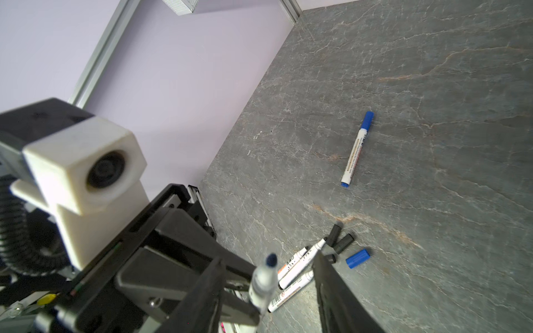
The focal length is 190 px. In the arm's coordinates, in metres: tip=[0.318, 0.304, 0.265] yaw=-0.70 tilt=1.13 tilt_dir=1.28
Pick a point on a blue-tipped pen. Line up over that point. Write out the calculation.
Blue-tipped pen: at (261, 284)
Spot straight below the gripper: (271, 266)
Error right in the picture ≈ -0.008 m
Error up in the picture ≈ -0.007 m
Picture right, in the arm's axes = (cos(yaw), sin(yaw)) = (cos(-0.70), sin(-0.70)) = (0.765, -0.644)
Picture up, in the arm's axes = (-sin(yaw), cos(yaw)) = (0.644, 0.765)
Move = error right · picture right + error up · picture up = -0.008 · (0.765, -0.644) + (-0.007) · (0.644, 0.765) = (-0.011, 0.000) m
New position = tip + move = (0.318, 0.304) + (-0.011, 0.000) = (0.307, 0.304) m
Distance to move = √((-0.011)² + 0.000²) = 0.011 m
Lined up before moving (within 0.02 m)? 0.011 < 0.02, so yes
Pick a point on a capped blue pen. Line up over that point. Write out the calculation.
Capped blue pen: at (357, 150)
Spot straight below the gripper: (271, 266)
Error right in the picture ≈ 0.010 m
Error up in the picture ≈ 0.176 m
Picture right, in the arm's axes = (cos(yaw), sin(yaw)) = (cos(-0.70), sin(-0.70)) = (0.765, -0.644)
Picture up, in the arm's axes = (-sin(yaw), cos(yaw)) = (0.644, 0.765)
Move = error right · picture right + error up · picture up = 0.010 · (0.765, -0.644) + 0.176 · (0.644, 0.765) = (0.121, 0.128) m
New position = tip + move = (0.318, 0.304) + (0.121, 0.128) = (0.439, 0.432) m
Distance to move = √(0.121² + 0.128²) = 0.176 m
Lined up before moving (within 0.02 m)? 0.176 ≥ 0.02, so no
